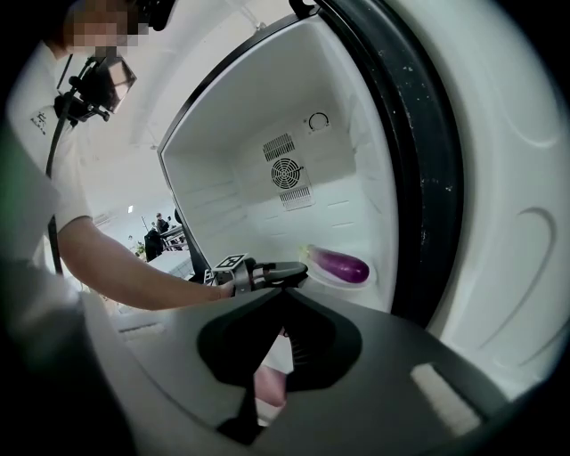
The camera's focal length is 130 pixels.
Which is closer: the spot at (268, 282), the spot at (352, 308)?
spot at (352, 308)
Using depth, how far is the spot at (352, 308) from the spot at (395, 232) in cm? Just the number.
9.7
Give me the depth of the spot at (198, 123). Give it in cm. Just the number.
19.4
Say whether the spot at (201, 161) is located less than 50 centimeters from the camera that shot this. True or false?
True.
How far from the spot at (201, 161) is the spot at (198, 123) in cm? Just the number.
14.5
